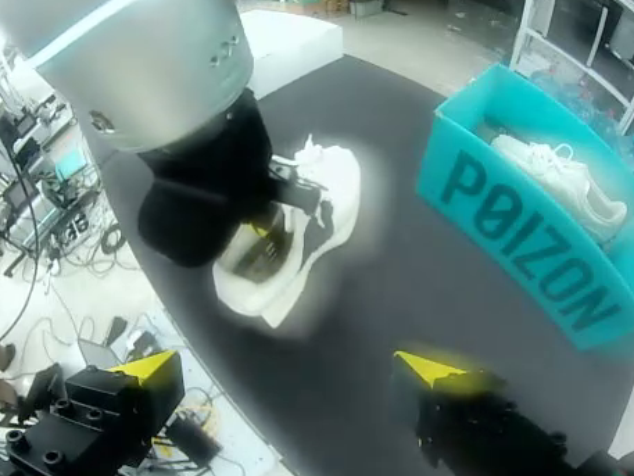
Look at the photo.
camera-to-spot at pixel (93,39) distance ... 6 cm.
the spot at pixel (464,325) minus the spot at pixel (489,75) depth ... -5 cm.
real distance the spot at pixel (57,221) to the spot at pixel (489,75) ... 225 cm.
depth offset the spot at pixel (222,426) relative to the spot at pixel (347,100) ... 24 cm.
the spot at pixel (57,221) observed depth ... 138 cm.
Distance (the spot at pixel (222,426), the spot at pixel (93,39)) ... 107 cm.
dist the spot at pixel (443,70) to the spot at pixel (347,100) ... 213 cm.
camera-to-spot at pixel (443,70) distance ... 205 cm.
